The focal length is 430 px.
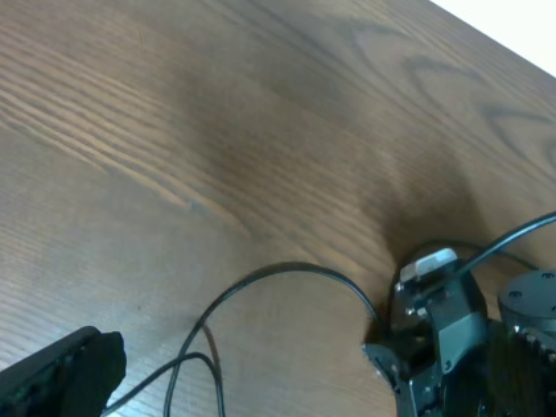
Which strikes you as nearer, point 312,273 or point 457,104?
point 312,273

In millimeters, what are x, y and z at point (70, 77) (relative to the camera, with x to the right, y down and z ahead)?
(-181, -115, 386)

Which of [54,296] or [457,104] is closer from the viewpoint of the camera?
[54,296]

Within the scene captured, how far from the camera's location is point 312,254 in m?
0.41

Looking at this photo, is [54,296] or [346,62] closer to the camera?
[54,296]

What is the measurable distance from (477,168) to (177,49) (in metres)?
0.34

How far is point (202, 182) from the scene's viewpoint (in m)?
0.40

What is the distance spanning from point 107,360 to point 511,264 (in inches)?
18.25

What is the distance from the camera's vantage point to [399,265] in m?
0.43

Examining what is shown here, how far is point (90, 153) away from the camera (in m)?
0.38

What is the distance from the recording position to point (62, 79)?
38.4 centimetres

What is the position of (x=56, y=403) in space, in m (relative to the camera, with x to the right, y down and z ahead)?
(-0.042, 0.037, 0.084)

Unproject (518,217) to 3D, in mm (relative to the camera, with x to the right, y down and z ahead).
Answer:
(276, 10, 471)

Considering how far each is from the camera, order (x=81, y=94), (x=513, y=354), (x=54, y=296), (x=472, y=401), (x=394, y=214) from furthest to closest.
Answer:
(x=394, y=214) → (x=81, y=94) → (x=54, y=296) → (x=472, y=401) → (x=513, y=354)

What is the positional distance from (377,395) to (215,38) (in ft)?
1.23

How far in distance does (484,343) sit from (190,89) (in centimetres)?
33.1

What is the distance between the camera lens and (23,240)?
35.5 cm

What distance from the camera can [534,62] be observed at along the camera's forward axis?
52.0cm

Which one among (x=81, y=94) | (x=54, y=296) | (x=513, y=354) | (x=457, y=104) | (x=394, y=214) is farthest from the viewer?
(x=457, y=104)

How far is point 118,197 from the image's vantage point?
377 millimetres

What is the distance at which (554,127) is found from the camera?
50.9 cm

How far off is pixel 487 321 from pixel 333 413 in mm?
165

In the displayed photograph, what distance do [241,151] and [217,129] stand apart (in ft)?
0.10
